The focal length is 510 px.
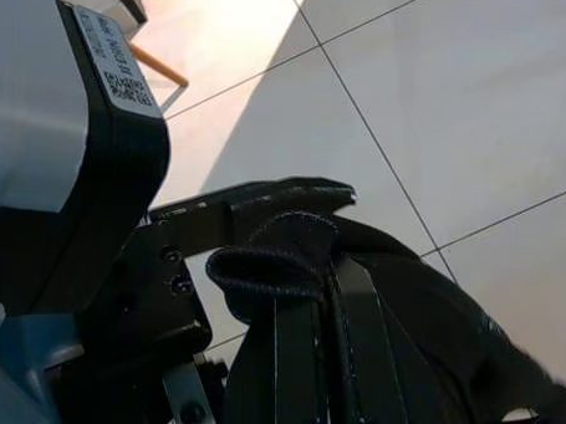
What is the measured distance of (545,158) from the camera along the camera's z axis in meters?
0.876

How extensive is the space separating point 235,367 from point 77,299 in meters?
0.038

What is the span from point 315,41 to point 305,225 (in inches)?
42.06

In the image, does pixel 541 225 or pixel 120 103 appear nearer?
pixel 120 103

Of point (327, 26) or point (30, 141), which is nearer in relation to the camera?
point (30, 141)

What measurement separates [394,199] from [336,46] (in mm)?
381

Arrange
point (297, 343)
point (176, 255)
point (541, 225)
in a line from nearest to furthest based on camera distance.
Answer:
point (297, 343) < point (176, 255) < point (541, 225)

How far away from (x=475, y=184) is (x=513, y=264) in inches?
5.97

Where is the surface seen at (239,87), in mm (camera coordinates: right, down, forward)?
(-97, -278, 1102)

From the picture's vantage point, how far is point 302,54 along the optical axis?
109.3cm

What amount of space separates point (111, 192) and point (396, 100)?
0.969m

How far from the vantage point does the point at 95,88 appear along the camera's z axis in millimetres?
86

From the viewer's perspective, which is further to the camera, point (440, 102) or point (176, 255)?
point (440, 102)

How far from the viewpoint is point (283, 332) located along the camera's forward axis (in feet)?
0.256

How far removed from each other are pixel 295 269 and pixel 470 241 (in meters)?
0.838

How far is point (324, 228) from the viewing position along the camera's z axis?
4.18 inches

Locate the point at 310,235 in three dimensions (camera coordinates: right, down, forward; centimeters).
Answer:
(0.5, 0.5, 10.1)

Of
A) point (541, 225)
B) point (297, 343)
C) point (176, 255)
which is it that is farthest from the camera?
point (541, 225)

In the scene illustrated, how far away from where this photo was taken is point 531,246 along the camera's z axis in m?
0.836

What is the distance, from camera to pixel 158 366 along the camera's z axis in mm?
144

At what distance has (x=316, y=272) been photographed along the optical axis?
0.088 m

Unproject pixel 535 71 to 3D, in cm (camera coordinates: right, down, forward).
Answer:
(47.3, -26.4, 93.4)

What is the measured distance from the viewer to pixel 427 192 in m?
0.910
